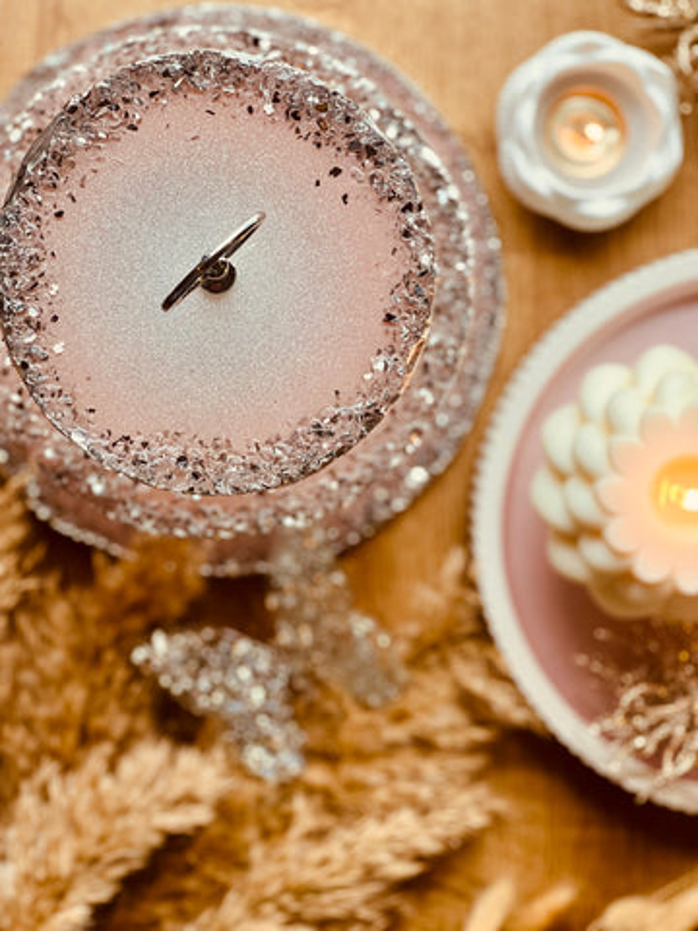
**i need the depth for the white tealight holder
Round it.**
0.70m

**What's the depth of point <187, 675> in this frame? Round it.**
0.69m

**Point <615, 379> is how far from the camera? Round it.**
0.65m

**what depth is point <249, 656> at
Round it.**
0.70m

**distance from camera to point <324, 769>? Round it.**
0.70m

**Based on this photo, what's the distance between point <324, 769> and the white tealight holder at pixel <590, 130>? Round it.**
0.27m

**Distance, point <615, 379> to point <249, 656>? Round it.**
0.18m

